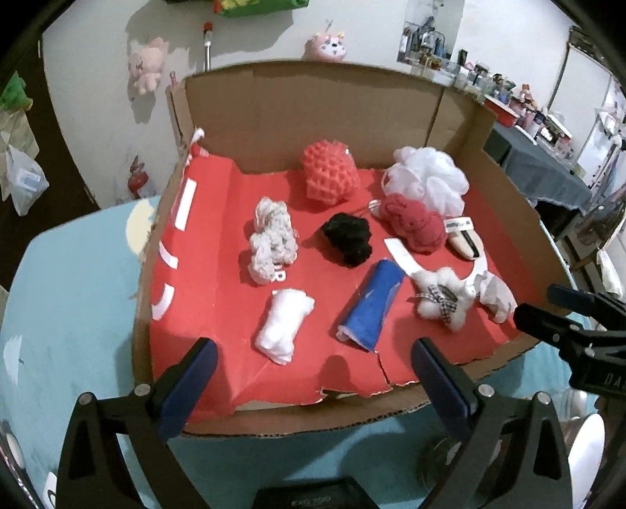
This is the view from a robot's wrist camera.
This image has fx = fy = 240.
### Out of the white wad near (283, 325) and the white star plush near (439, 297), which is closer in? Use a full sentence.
Comparing the white wad near (283, 325) with the white star plush near (439, 297), the nearer to the camera is the white wad.

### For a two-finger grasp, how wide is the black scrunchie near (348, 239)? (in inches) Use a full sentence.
The physical width of the black scrunchie near (348, 239) comes out to 1.3 inches.

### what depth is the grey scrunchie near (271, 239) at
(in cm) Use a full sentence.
The camera is separated from the grey scrunchie near (271, 239) by 17.5 centimeters.

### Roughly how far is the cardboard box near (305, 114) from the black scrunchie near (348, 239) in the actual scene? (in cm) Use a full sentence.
The cardboard box near (305, 114) and the black scrunchie near (348, 239) sit about 14.6 centimeters from each other.

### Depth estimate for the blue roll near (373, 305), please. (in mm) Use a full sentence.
The depth of the blue roll near (373, 305) is 164 millimeters.

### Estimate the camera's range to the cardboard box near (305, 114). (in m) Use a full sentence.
Relative to the camera, the cardboard box near (305, 114) sits at a depth of 0.210 meters.

